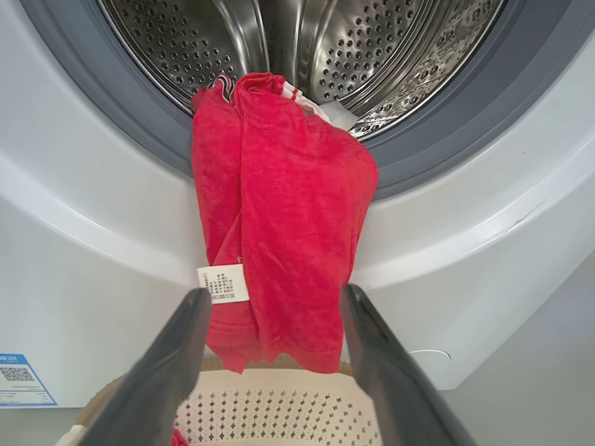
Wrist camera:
viewer distance to the hanging garment ... 19.3 centimetres
estimated width of the hanging garment ... 10.0 centimetres
real length of the hanging garment ... 20.5 centimetres
spatial distance the steel drum to the hanging garment ... 39.1 centimetres
